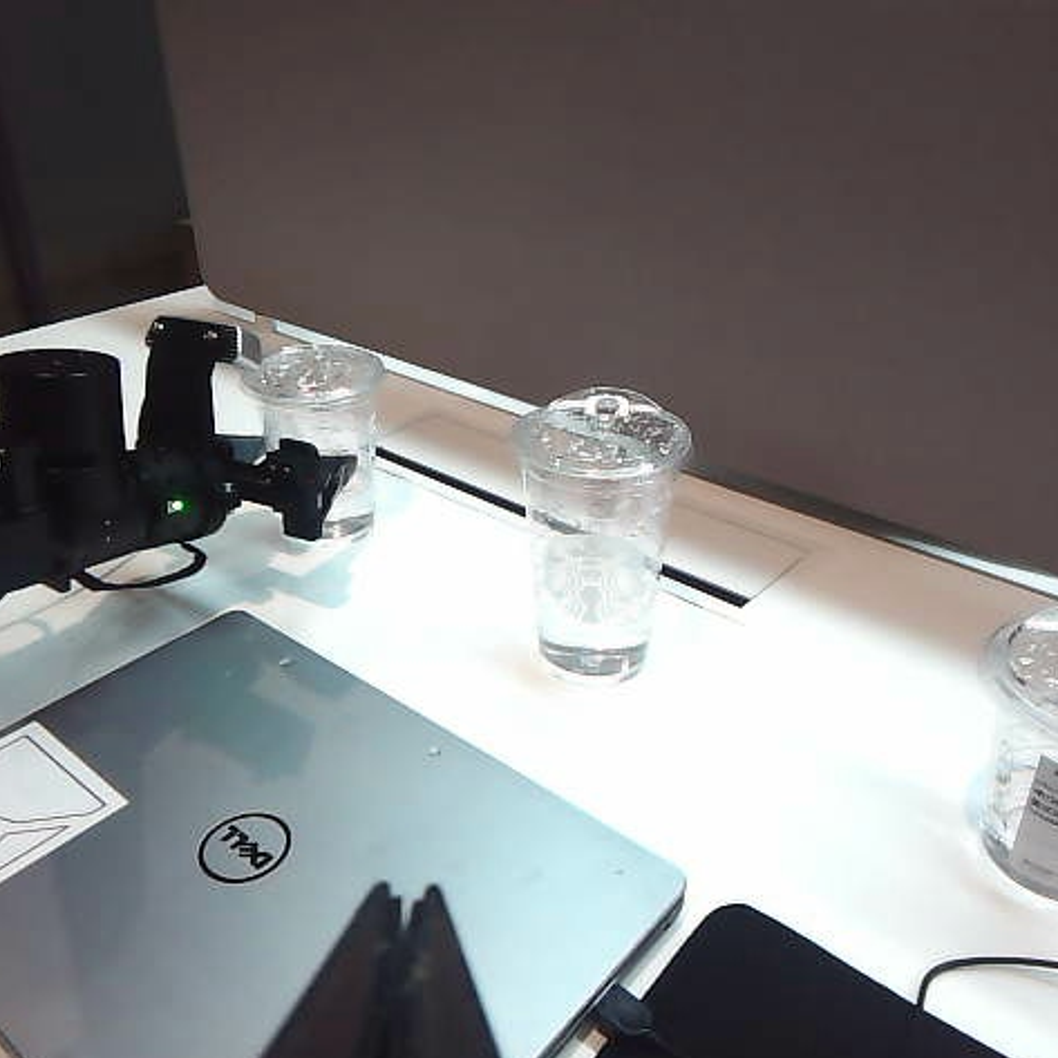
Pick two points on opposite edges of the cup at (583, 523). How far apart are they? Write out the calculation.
Physical size ≈ 16.2 cm
Endpoints: (553, 665), (613, 387)
Apparent size = √((613 - 553)² + (665 - 387)²) = 284 px
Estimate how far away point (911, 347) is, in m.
0.637
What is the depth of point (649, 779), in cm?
51.7
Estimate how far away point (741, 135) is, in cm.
65.0
